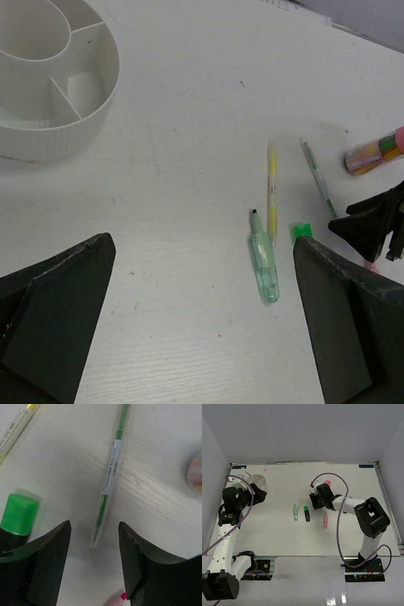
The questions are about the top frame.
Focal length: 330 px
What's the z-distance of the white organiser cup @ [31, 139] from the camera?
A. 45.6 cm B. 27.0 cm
B
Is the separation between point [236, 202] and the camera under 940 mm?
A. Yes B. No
A
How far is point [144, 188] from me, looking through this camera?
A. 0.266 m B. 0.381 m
B
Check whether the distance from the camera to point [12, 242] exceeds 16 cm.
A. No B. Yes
B
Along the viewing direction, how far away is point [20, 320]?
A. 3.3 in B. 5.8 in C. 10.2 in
A
